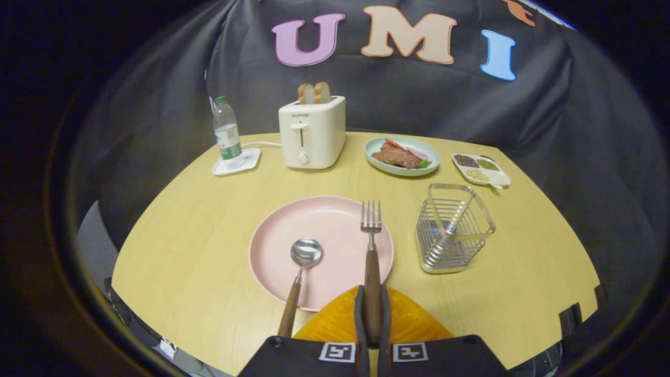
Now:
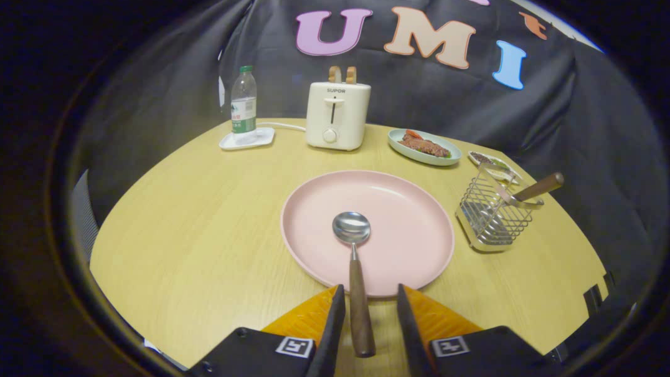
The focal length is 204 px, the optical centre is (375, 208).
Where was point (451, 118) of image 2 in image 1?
[440, 116]
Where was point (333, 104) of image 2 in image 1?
[300, 129]
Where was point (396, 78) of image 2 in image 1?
[379, 80]
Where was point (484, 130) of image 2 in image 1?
[476, 126]
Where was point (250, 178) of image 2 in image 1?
[235, 205]
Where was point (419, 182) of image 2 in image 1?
[387, 198]
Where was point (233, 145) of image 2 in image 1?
[224, 170]
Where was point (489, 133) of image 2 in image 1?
[481, 129]
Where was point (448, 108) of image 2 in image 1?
[435, 107]
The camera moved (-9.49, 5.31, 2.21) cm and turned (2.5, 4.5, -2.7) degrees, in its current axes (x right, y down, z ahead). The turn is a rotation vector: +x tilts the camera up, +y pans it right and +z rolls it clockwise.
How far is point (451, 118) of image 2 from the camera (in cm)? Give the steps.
In image 1: (440, 116)
Lens distortion: too large to triangulate
Depth ≈ 74.8 cm
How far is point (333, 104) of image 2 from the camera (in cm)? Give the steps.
In image 1: (300, 129)
Lens distortion: too large to triangulate
Depth ≈ 34.7 cm
